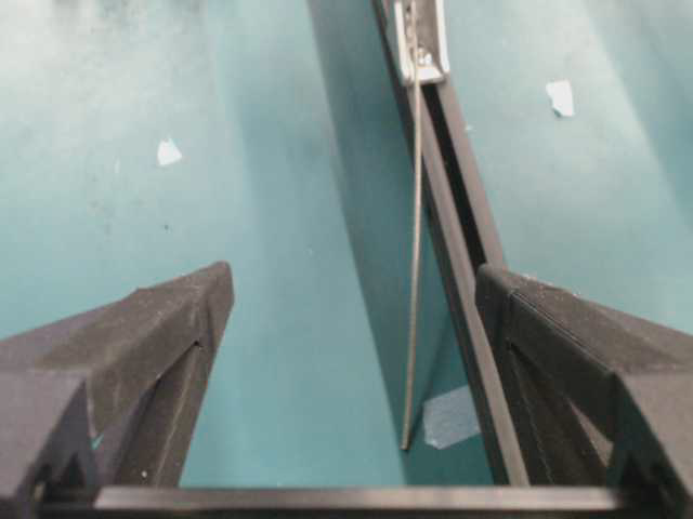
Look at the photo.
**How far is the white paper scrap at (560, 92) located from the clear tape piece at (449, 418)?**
160 mm

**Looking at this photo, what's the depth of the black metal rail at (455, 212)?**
251 mm

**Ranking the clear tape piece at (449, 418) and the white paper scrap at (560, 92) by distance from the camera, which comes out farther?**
the white paper scrap

